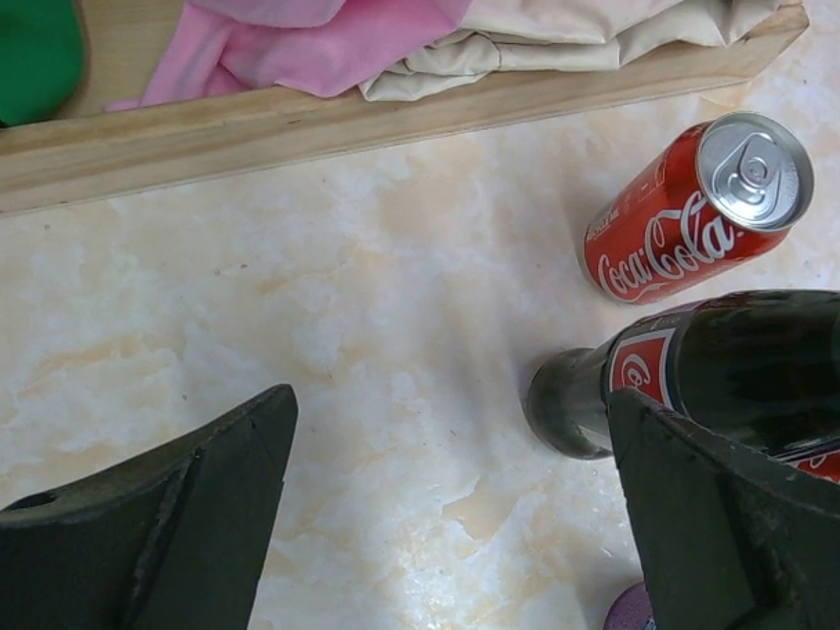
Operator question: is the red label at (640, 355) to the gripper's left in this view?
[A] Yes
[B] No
[B] No
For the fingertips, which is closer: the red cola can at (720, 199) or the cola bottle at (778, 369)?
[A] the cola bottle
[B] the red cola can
[A] the cola bottle
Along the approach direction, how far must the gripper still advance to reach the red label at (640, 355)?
32 millimetres
